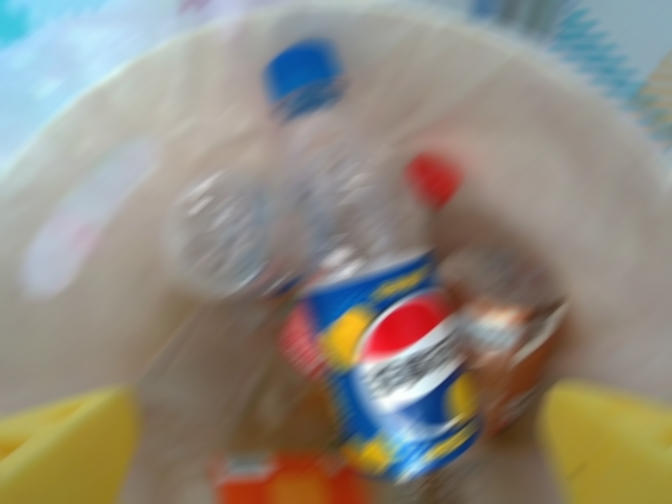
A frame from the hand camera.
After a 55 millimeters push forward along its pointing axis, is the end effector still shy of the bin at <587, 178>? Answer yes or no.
yes

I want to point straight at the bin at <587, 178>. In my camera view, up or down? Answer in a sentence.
Shift up.

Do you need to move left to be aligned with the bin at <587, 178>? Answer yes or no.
no

